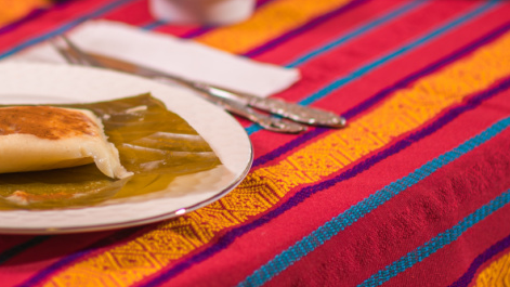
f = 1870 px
nearer item, the banana leaf wrapper near 34,190 vs the white paper napkin near 172,57:
the banana leaf wrapper
camera depth of the silver cutlery near 220,93:
101.1 centimetres
the fork near 179,82 vs the spot at 214,279 nearer:
the spot at 214,279
